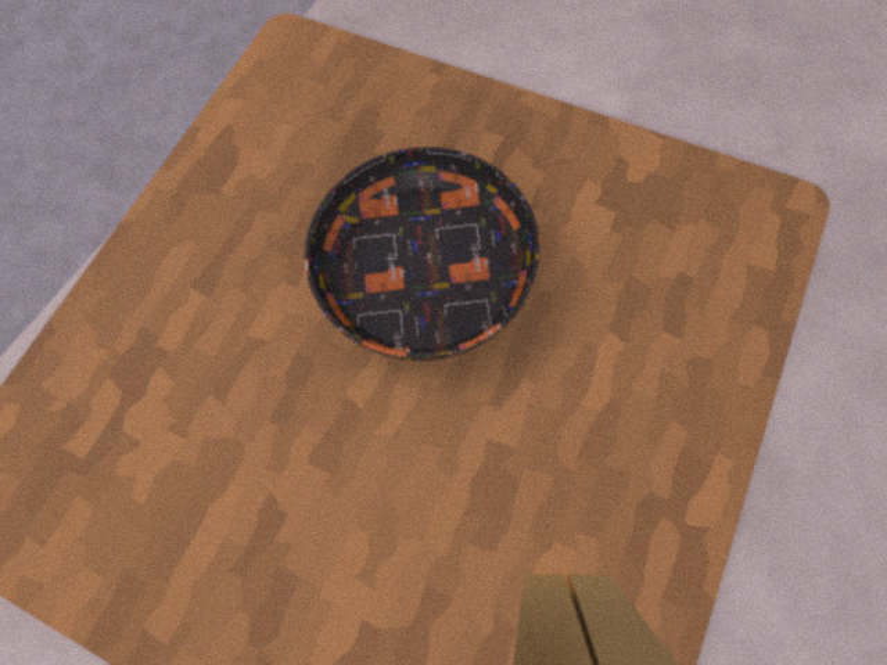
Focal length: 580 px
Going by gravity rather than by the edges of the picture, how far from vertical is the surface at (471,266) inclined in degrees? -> 90
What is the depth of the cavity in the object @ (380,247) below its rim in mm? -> 24
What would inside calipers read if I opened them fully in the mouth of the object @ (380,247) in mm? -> 127
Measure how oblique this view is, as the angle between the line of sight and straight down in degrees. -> 20
